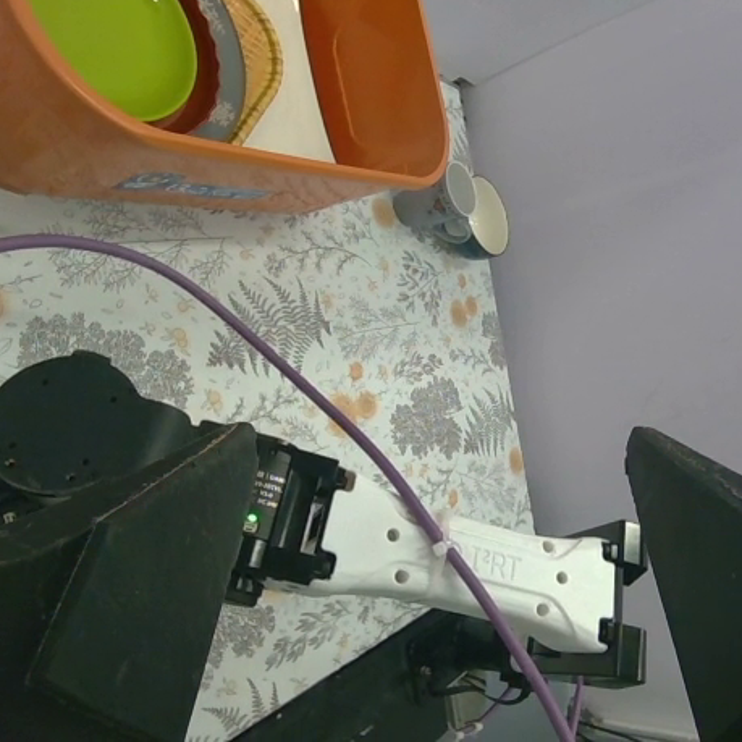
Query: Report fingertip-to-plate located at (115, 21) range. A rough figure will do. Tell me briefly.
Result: 45 cm from the fingertips.
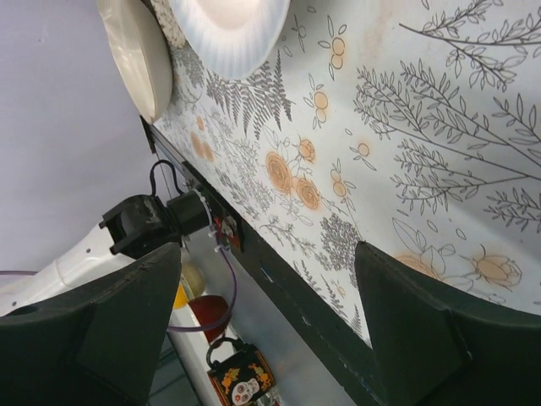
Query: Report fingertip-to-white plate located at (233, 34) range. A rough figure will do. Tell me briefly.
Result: 14 cm from the fingertips.
